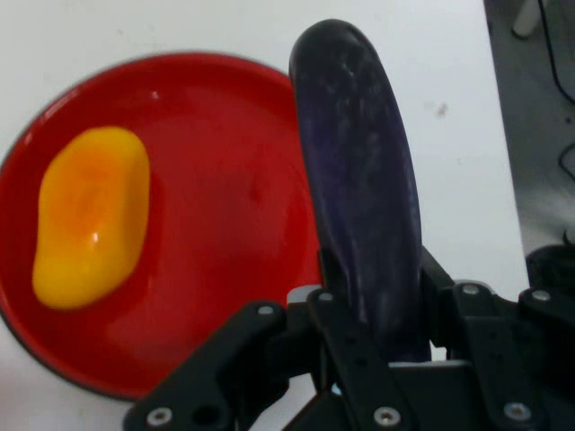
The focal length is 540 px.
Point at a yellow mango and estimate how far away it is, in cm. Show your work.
Pixel: (90, 216)
Edge pixels: (85, 307), (100, 128)
Apparent size = √((100 - 85)² + (307 - 128)²) = 180 px
Actual size ≈ 11.4 cm
Depth = focal length × actual size / apparent size = 540 × 11.4 / 180 = 34.2 cm
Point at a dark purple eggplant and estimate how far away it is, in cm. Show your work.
Pixel: (360, 180)
Edge pixels: (313, 200), (415, 184)
Apparent size = √((415 - 313)² + (200 - 184)²) = 103 px
Actual size ≈ 3.4 cm
Depth = focal length × actual size / apparent size = 540 × 3.4 / 103 = 17.8 cm
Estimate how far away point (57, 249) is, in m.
0.321
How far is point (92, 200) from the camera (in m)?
0.329
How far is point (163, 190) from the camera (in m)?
0.390
